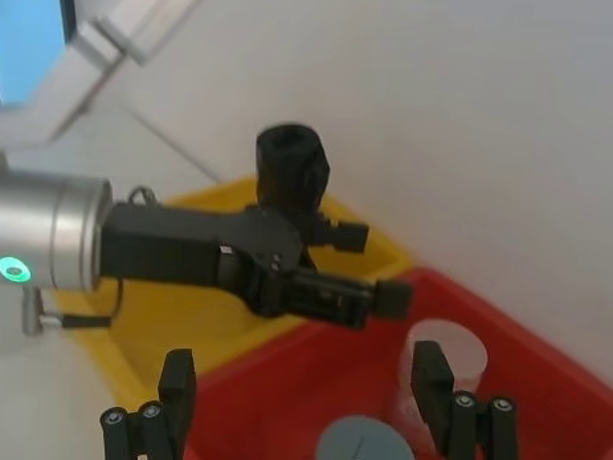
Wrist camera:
camera-to-point (531, 145) distance	0.338 meters
the dark cylinder at (293, 169) camera depth	0.345 meters
camera range to point (103, 126)	0.681 meters
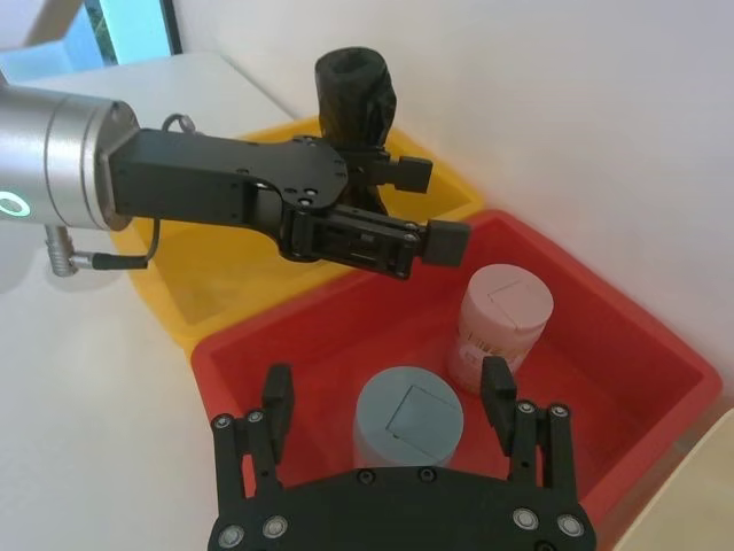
camera-to-grey-lidded jar at (407, 419) distance	0.202 meters
point (476, 350) camera depth	0.270 meters
camera range to the garbage bag at (357, 96)	0.270 meters
